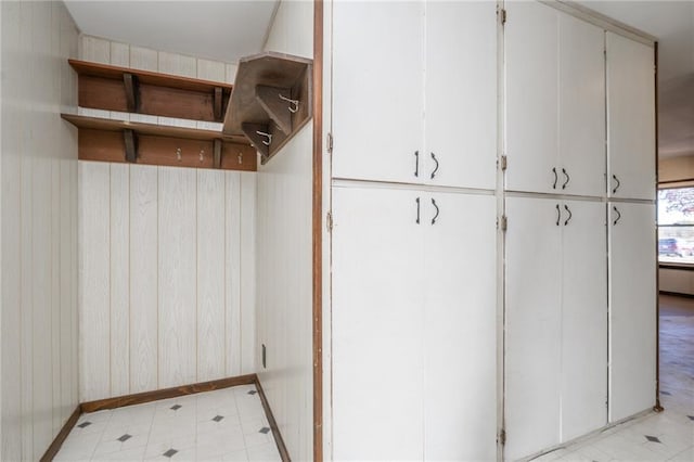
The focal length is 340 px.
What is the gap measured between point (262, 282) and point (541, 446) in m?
2.20

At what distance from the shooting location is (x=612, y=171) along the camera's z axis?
8.04ft

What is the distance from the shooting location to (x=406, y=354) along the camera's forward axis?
1.69 meters

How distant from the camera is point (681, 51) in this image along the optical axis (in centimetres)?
293

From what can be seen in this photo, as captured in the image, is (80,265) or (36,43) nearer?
(36,43)

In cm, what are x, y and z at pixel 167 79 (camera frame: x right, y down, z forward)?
(-142, -120, 269)

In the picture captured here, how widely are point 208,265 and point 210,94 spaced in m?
1.49

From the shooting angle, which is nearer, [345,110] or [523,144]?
[345,110]

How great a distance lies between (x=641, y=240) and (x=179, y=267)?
146 inches

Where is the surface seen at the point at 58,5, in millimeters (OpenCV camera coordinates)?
(-1896, -1476, 2223)

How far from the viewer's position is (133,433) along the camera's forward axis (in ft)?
7.72

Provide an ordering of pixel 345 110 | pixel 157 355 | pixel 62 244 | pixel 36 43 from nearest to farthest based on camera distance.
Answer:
pixel 345 110, pixel 36 43, pixel 62 244, pixel 157 355

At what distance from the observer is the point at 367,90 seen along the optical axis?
160 cm

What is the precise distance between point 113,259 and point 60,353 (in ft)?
2.48

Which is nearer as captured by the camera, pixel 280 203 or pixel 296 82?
pixel 296 82

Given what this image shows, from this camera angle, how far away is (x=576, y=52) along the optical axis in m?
2.28

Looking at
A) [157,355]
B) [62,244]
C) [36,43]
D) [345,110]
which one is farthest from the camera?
[157,355]

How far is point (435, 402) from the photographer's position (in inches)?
69.3

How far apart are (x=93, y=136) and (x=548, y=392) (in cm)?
373

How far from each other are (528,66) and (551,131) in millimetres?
431

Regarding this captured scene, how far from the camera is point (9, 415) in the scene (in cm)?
161

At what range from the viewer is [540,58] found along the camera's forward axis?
6.97 ft

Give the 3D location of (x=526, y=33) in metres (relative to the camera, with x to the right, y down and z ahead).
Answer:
(1.10, -1.21, 2.07)
